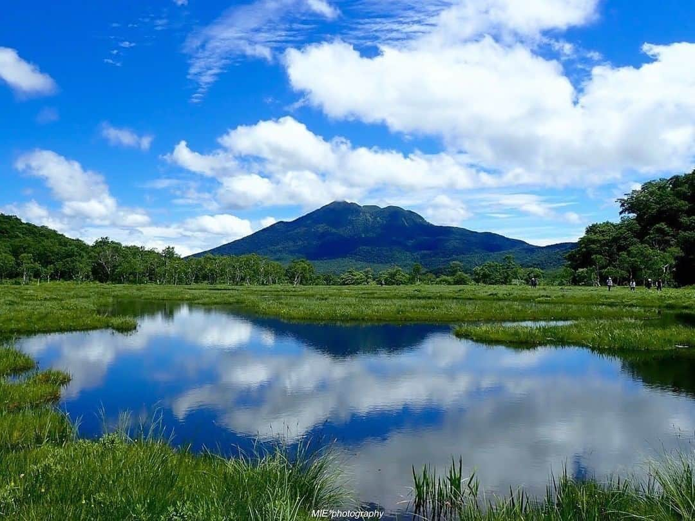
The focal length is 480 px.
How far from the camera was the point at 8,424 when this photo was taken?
10.9 metres

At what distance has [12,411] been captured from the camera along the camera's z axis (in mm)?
12890

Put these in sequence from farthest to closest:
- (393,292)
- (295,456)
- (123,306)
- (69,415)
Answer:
(393,292) → (123,306) → (69,415) → (295,456)

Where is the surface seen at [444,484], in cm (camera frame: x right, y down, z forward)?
(178, 410, 876)

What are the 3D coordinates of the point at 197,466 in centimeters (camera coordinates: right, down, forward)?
(-294, 405, 939)

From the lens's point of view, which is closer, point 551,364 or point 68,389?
point 68,389

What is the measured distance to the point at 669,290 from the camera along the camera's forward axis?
57525 millimetres

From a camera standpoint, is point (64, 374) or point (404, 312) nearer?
point (64, 374)

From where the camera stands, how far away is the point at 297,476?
8.33m

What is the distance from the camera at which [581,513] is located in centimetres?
765

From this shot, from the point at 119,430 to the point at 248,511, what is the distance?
16.9 ft

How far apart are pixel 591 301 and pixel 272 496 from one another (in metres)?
46.0

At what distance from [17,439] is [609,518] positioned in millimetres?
11540

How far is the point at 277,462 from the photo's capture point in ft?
27.3

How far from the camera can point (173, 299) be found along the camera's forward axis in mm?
68667

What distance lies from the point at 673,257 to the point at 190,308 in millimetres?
71376

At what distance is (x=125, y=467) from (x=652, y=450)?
11.9 m

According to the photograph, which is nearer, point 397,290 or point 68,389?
point 68,389

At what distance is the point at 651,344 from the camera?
78.5ft

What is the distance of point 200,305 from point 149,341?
100ft

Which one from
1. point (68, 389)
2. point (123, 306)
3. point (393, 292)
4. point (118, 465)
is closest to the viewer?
point (118, 465)

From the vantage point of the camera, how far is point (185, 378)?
65.2ft

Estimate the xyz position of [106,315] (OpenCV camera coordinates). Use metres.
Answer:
(-19.90, 4.54, 39.55)
